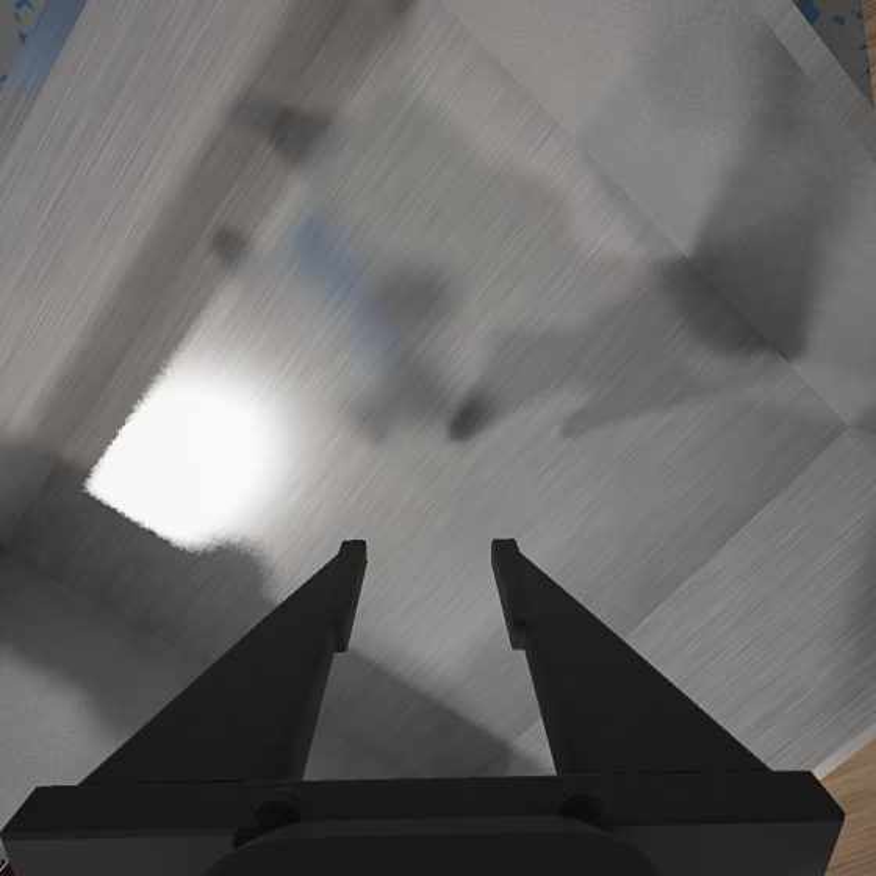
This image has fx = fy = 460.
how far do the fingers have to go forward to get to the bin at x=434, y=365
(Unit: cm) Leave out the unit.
5.4

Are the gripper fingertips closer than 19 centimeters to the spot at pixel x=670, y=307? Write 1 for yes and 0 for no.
1

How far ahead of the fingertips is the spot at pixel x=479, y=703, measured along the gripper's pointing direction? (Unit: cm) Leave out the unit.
5.3

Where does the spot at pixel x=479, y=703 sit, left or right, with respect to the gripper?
right

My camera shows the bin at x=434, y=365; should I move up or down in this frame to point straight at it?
up

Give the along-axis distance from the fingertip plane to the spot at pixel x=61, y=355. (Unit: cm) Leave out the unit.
1.9

